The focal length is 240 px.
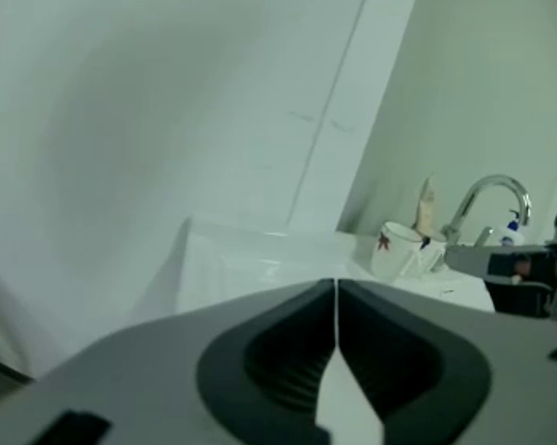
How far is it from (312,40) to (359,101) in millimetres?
128

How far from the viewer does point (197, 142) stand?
35.2 centimetres

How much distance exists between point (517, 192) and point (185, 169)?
23.04 inches

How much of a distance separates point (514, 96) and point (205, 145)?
1.04m

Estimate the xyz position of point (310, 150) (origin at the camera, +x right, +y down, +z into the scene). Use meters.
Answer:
(0.050, -0.116, 0.379)

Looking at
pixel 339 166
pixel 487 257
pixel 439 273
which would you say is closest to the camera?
pixel 487 257

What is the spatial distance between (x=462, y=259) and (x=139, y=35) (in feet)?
1.60

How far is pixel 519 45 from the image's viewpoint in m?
0.44

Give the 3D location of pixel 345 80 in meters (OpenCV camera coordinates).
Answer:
(0.101, -0.226, 0.329)

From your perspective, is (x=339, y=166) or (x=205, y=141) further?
(x=339, y=166)

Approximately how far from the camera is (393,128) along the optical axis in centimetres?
52.8

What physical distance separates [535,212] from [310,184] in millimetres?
1406

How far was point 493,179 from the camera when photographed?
35.3cm

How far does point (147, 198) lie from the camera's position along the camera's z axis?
14.97 inches

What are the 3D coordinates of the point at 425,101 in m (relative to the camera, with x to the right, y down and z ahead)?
(0.385, -0.315, 0.504)

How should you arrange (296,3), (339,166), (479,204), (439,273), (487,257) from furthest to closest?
(479,204)
(439,273)
(339,166)
(296,3)
(487,257)

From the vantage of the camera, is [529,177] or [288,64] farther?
[529,177]

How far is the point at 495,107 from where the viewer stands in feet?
1.78

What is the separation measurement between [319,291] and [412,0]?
49.1cm

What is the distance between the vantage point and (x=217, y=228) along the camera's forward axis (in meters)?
0.38

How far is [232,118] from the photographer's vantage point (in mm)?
342

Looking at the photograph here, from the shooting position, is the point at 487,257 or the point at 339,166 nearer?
the point at 487,257

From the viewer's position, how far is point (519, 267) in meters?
0.14
